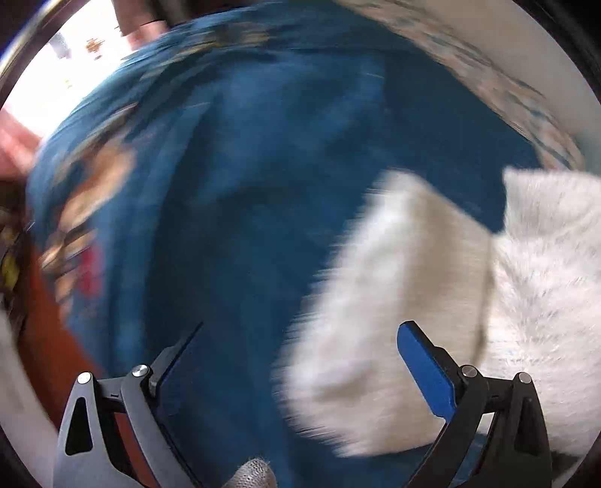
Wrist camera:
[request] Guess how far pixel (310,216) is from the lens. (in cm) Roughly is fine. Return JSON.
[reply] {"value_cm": 22}
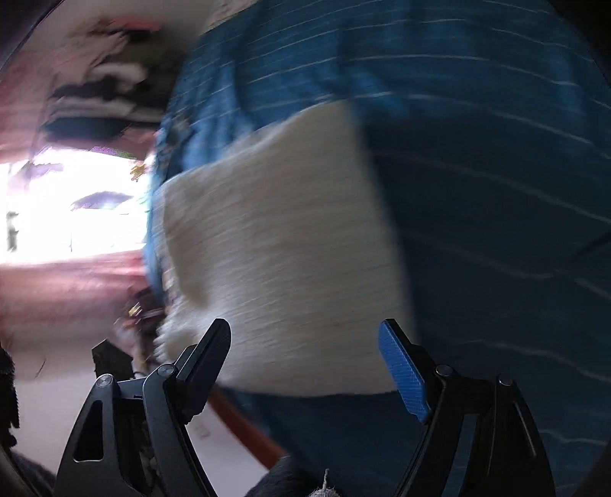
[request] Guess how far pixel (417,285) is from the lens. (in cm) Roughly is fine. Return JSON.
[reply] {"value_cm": 11}
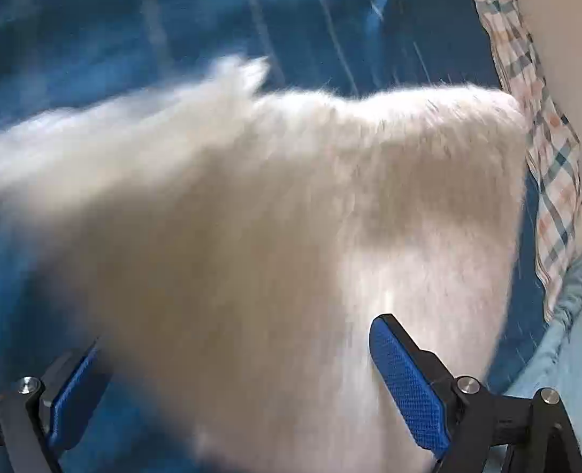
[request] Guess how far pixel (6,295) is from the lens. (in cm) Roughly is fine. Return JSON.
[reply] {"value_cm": 9}
